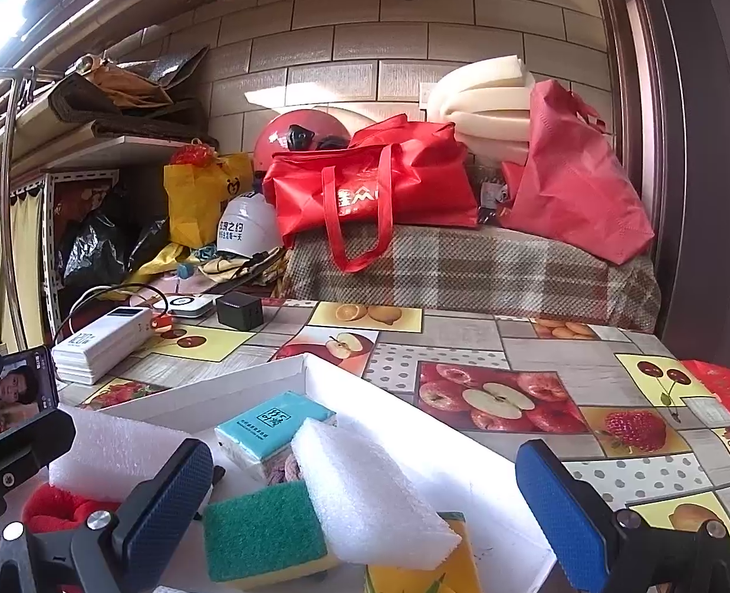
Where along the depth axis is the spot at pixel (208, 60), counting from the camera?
around 97.4 centimeters
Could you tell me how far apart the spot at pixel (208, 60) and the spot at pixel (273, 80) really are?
around 29.2 centimeters
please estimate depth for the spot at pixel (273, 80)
around 96.0 centimeters
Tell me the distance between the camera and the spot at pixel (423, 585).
around 11.5 centimeters
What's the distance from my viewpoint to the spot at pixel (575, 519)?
around 6.4 centimeters
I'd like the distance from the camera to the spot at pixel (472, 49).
around 82.7 centimeters
